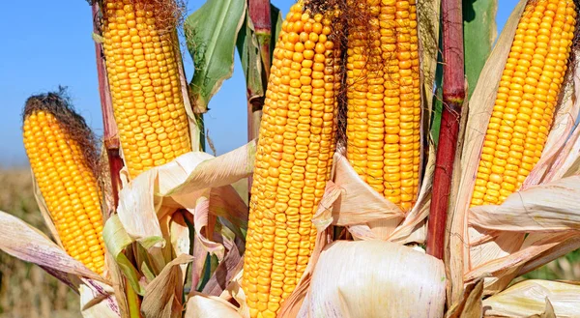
Query: Distance from the papery husk at (186, 196) to the spot at (375, 204)? (in m) No need to be exact.
Result: 0.15 m.
Query: Given 0.27 m, is the dry brown leaf at (359, 198) nearer the camera than that? Yes or no?
Result: No.
Query: How far off is the dry brown leaf at (359, 198) from the husk leaf at (117, 248)? (in m) No need to be exact.
Result: 0.18 m.
